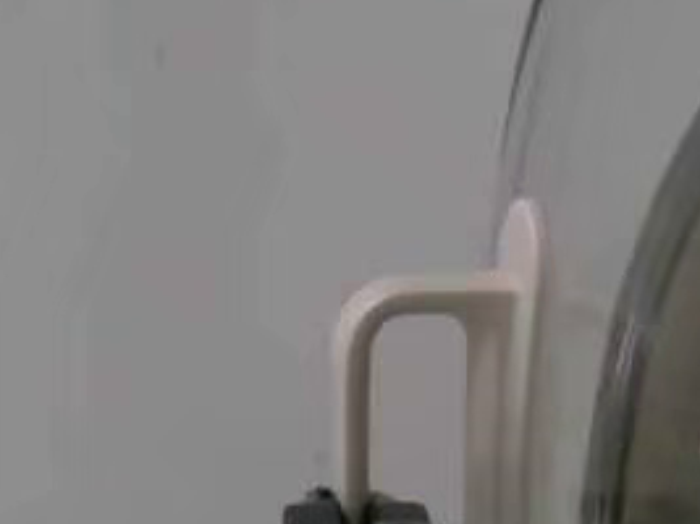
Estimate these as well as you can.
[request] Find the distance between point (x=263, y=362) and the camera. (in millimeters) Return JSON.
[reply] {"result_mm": 521}
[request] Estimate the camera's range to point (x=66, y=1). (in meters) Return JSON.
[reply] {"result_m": 0.511}
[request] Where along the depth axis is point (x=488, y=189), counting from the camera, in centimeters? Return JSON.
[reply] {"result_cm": 52.4}
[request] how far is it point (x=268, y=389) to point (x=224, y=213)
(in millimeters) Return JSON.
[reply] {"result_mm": 110}
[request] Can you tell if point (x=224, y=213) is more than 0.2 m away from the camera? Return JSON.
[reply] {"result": true}
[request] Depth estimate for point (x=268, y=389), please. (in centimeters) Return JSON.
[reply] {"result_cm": 52.2}
